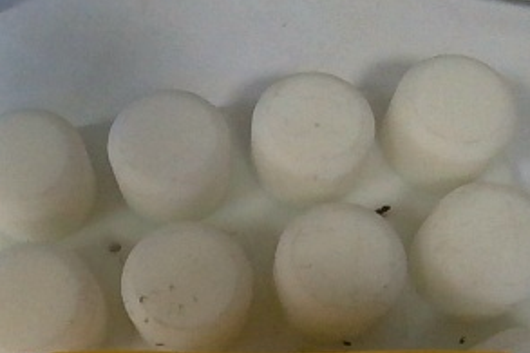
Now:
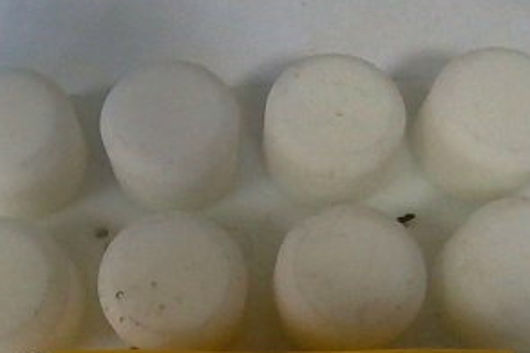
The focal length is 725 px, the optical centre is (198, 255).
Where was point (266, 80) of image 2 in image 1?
[251, 99]
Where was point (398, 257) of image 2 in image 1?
[381, 244]
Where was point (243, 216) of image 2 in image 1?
[238, 215]
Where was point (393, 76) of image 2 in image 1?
[361, 88]
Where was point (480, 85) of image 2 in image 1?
[441, 94]
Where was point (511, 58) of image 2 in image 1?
[467, 69]
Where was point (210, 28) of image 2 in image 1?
[201, 49]
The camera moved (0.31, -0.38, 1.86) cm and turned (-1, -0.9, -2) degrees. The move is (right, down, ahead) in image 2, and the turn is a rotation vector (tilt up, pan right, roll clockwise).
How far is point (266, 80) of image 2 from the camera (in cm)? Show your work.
In image 1: (251, 99)
Lens distortion: small
Without the rotation = (251, 99) rotated by (1, 0.9, 2) degrees = (268, 88)
Parallax in y = 88 - 80 = 8 px, too small to triangulate
Estimated depth ≈ 16.4 cm
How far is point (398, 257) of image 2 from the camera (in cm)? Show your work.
In image 1: (381, 244)
Lens distortion: small
Without the rotation = (381, 244) rotated by (1, 0.9, 2) degrees = (394, 238)
Parallax in y = 238 - 257 = -19 px
Pixels from centre = 238 - 255 = -17 px
Depth = (focal length * move down - pixels from centre * move ahead) / parallax = (725 * (-0.38) - (-17) * 1.86) / (-19) = (-275.5 - (-31.62)) / (-19) = -243.88 / (-19) = 12.8 cm
